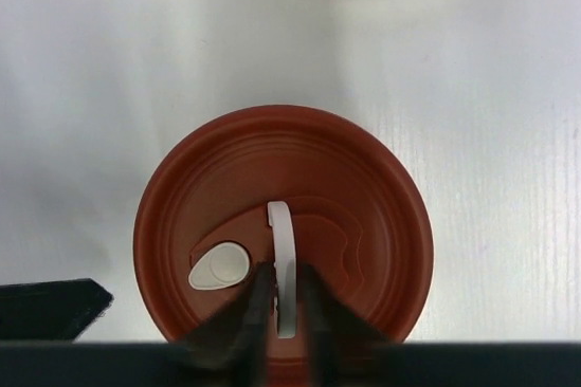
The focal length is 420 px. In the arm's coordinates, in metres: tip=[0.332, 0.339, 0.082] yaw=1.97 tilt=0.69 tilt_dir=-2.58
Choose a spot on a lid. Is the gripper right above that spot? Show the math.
Lid: pixel (361, 223)
Spot straight below the gripper: (286, 274)
Gap right in the image ≈ 0.026 m
Gap up in the image ≈ 0.018 m
Image right, in the arm's axes = (cos(yaw), sin(yaw)) = (cos(1.97), sin(1.97)) = (-0.389, 0.921)
Image up, in the arm's axes = (-sin(yaw), cos(yaw)) = (-0.921, -0.389)
Move = gap right · image right + gap up · image up = 0.026 · (-0.389, 0.921) + 0.018 · (-0.921, -0.389) = (-0.027, 0.017) m
New position = tip + move = (0.332, 0.339) + (-0.027, 0.017) = (0.305, 0.356) m
Length of the move = √((-0.027)² + 0.017²) = 0.032 m
Lined up (within 0.02 m)? 0.032 ≥ 0.02, so no
